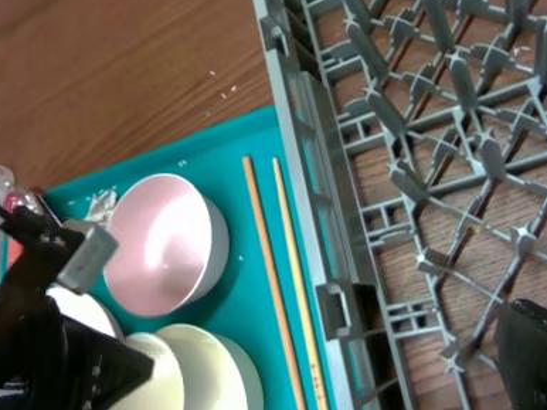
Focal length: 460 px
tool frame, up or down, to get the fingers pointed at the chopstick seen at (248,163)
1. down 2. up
1
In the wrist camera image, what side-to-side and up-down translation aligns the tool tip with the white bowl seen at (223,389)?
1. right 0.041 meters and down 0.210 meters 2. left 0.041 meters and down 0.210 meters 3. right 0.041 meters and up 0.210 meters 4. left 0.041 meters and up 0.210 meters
2
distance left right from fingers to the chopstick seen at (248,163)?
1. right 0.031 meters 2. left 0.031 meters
2
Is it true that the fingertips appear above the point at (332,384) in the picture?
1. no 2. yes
2
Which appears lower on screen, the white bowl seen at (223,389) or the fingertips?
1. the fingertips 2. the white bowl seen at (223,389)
2
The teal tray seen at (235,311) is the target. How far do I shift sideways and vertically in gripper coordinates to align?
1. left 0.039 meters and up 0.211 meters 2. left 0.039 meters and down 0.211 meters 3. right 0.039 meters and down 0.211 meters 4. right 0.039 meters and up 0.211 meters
2
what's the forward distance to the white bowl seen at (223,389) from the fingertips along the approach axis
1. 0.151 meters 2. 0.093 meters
1
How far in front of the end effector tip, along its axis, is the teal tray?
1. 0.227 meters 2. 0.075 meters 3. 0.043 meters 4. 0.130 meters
1
